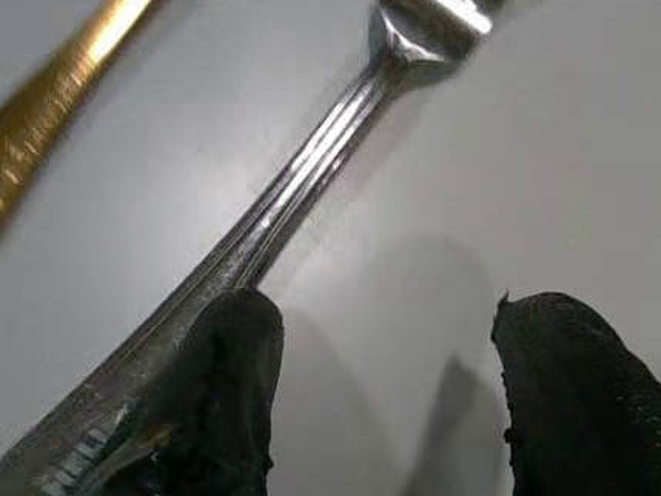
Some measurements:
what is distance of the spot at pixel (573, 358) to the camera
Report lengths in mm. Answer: about 77 mm
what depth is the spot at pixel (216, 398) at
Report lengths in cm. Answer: about 7.1 cm
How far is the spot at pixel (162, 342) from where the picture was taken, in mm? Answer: about 111 mm
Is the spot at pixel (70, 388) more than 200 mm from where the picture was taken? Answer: no
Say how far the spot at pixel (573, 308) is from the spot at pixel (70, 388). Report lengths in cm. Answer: about 8.6 cm
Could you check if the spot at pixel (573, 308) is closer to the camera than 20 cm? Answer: yes
